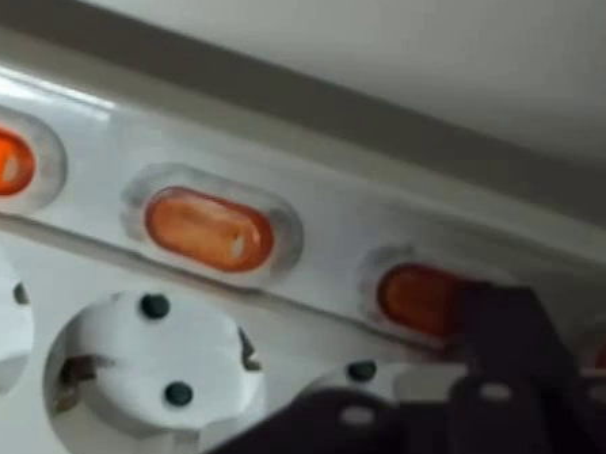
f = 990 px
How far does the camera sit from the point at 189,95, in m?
0.191 m
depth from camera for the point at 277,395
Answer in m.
0.181 m
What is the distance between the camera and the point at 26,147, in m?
0.168 m
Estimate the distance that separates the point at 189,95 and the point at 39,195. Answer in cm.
3.7 cm
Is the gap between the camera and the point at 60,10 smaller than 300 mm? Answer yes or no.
yes
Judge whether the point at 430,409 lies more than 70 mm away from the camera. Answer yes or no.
yes
